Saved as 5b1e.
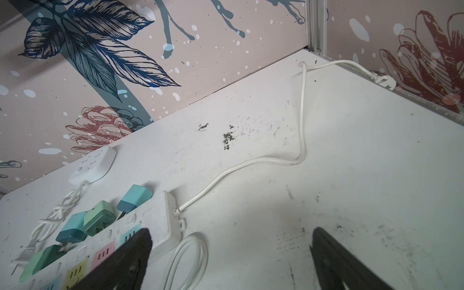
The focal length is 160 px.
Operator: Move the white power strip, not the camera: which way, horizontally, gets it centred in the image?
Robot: right
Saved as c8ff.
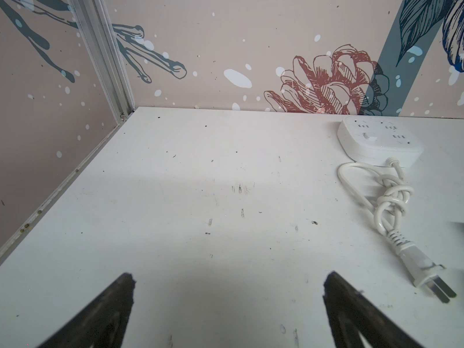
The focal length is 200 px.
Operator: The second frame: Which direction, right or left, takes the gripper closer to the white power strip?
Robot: right
